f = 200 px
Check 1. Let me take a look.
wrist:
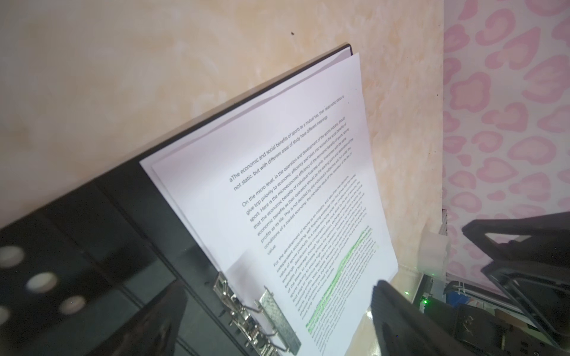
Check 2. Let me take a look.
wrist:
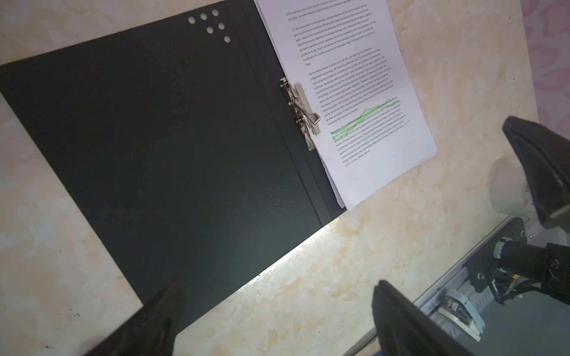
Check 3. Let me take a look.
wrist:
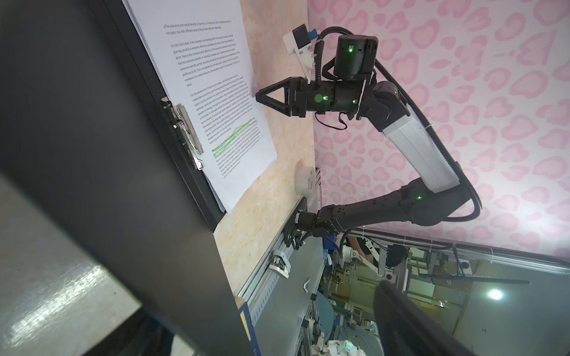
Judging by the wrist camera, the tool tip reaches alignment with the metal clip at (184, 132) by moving up.
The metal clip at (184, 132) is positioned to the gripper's left.
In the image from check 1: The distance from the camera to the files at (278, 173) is 15.6 centimeters.
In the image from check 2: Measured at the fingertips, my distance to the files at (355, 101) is 29.5 centimeters.
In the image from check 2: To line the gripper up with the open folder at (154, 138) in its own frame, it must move 2.4 centimeters up.
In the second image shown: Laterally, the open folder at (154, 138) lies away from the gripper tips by 13.6 centimeters left.
